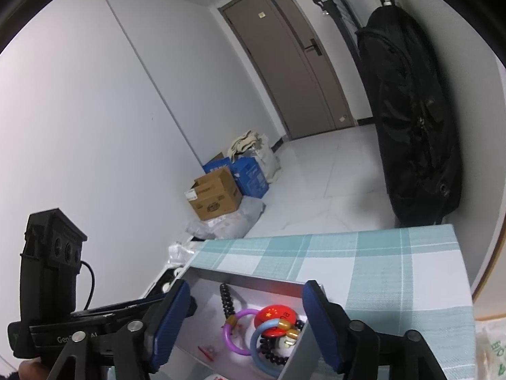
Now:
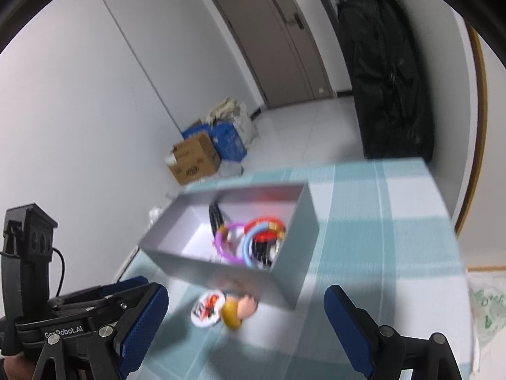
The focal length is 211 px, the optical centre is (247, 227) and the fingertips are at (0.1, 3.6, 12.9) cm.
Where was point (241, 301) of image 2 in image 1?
out of view
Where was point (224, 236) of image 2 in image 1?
[233, 326]
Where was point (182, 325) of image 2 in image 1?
out of view
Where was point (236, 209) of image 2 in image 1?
[247, 291]
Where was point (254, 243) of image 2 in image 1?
[262, 337]
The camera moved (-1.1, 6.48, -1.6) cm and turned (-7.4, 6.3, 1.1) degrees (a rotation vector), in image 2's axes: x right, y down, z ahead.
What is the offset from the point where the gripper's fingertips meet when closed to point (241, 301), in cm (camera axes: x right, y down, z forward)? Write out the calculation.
Same point in image 1: out of view, so can't triangulate
Depth ≈ 17.2 cm
Right of the camera ≈ -0.4 cm
Down from the camera ≈ 6.3 cm
Offset = (right, down, depth) - fingertips = (-0.4, 6.3, 17.2) - (0.1, 3.6, 12.9) = (-0.5, 2.7, 4.3) cm
Between the fingers? no
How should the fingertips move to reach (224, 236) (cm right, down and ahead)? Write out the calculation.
Same point in image 1: (233, 326)
Lens distortion: too large to triangulate
Depth ≈ 22.2 cm
Right of the camera = (x - centre x) * depth / focal length = (224 - 247) * 22.2 / 211 = -2.4 cm
Down from the camera = (y - centre y) * depth / focal length = (236 - 227) * 22.2 / 211 = 0.9 cm
Offset = (right, down, depth) - fingertips = (-2.4, 0.9, 22.2) - (0.1, 3.6, 12.9) = (-2.5, -2.7, 9.3) cm
Between the fingers? no
